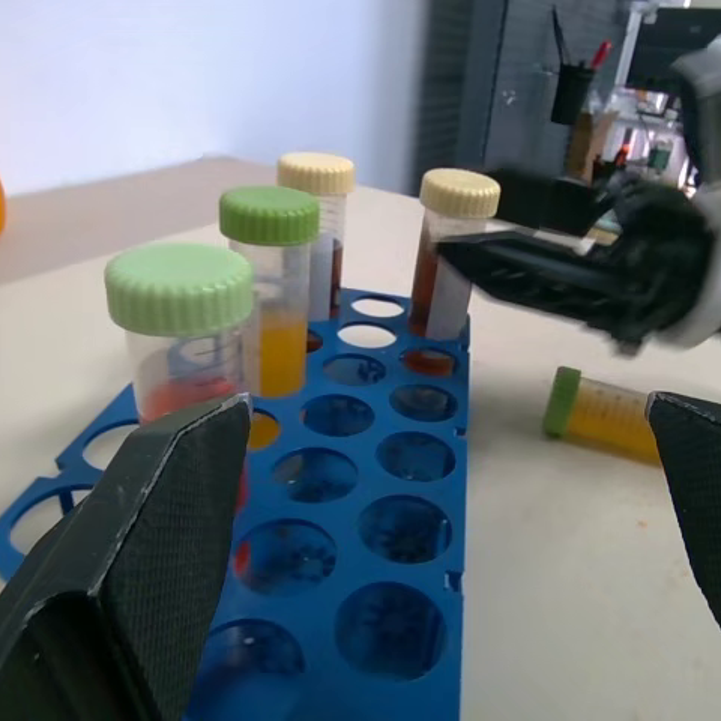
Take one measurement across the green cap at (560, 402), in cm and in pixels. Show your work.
Physical size ~ 3.4 cm
Edge pixels: (552, 434), (570, 369)
Apparent size = sqrt((570 - 552)**2 + (434 - 369)**2) = 67 px
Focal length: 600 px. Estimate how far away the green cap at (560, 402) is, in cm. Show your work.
Distance from the camera = focal length * physical size / apparent size = 600 * 3.4 / 67 = 30.4 cm
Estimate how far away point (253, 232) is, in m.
0.203
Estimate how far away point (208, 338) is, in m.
0.151
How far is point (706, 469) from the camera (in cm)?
8.4
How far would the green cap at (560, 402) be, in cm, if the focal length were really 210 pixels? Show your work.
Distance from the camera = focal length * physical size / apparent size = 210 * 3.4 / 67 = 10.7 cm
